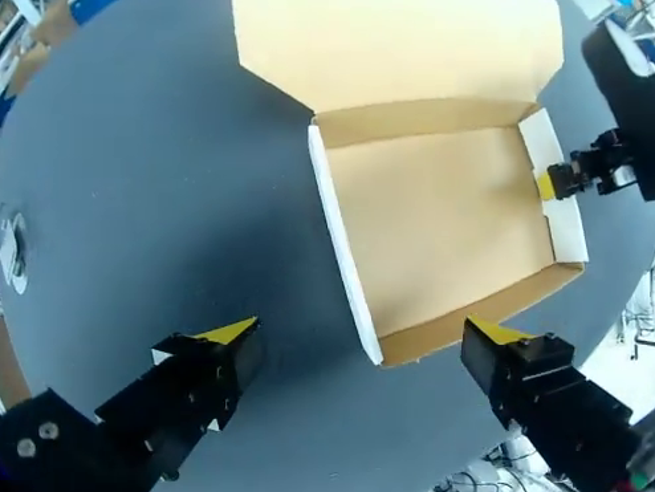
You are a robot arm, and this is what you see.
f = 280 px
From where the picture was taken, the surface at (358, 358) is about 7.3 inches away.
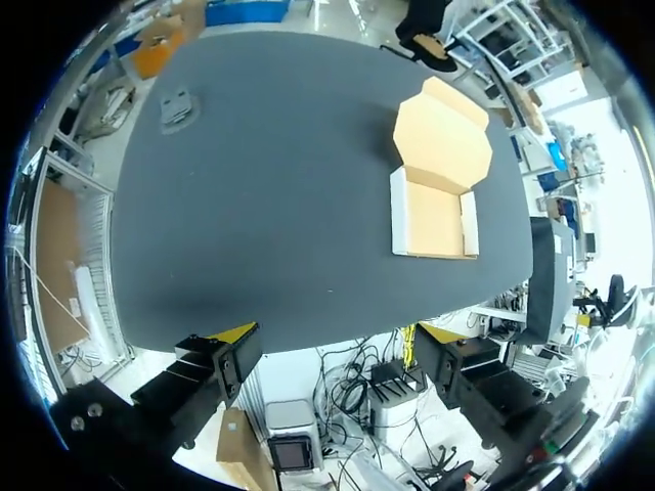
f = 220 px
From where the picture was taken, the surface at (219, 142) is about 10.8 inches away.
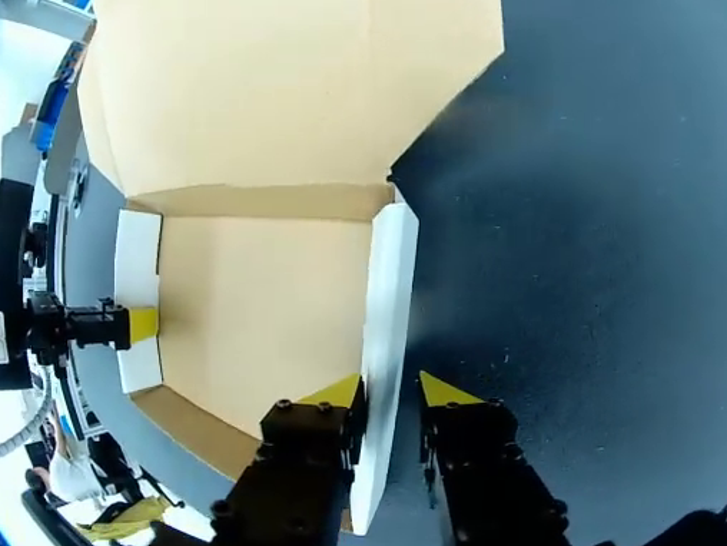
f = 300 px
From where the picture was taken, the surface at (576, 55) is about 3.7 inches away.
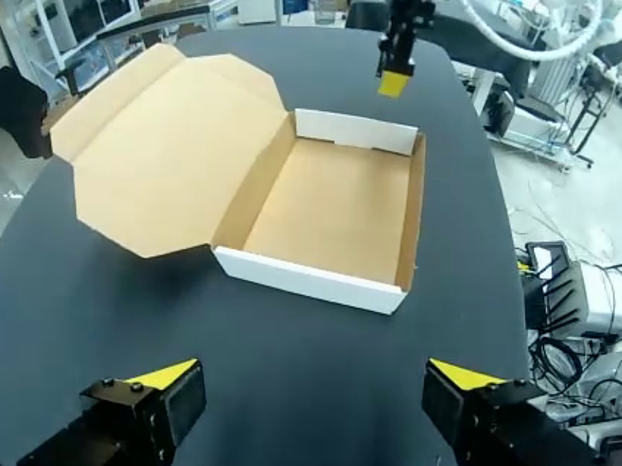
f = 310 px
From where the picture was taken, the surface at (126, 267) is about 10.6 inches away.
